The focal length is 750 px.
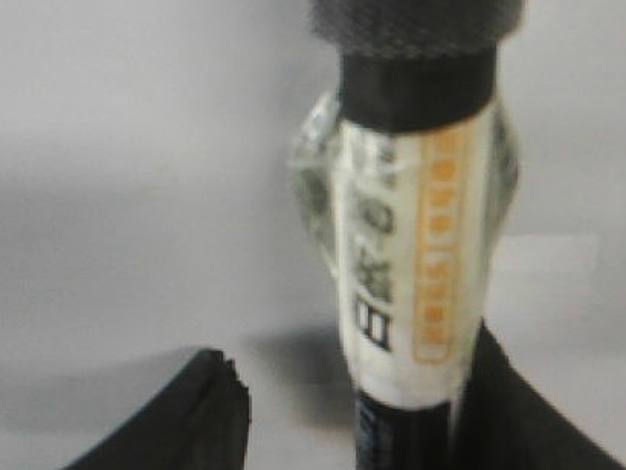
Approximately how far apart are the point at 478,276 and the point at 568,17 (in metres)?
0.04

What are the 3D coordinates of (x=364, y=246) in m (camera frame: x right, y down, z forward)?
(0.006, 0.001, 0.082)

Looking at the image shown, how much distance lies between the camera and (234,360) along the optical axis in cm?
12.9

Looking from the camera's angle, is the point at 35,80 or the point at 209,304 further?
the point at 209,304

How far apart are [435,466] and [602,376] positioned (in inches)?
1.83

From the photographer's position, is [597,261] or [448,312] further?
[597,261]

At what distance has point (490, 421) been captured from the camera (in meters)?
0.10

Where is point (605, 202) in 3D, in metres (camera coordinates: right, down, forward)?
(0.043, -0.005, 0.109)

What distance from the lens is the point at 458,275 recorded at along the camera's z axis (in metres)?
0.08

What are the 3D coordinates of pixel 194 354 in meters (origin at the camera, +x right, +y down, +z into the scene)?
(-0.020, 0.020, 0.128)

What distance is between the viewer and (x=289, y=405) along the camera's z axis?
0.449 ft

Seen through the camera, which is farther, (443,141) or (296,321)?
(296,321)

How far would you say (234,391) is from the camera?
0.12 meters

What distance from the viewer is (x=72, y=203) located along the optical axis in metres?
0.11

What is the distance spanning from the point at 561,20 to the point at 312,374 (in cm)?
7.2

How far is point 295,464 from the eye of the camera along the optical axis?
0.482ft

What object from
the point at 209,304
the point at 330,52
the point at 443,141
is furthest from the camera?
the point at 209,304

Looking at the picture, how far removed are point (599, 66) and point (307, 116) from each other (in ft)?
0.13

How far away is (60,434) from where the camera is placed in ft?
0.46

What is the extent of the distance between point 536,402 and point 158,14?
0.07 m

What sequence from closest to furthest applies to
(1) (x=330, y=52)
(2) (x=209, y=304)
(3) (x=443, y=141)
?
(3) (x=443, y=141) → (1) (x=330, y=52) → (2) (x=209, y=304)

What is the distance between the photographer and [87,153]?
0.348ft

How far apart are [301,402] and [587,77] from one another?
75mm
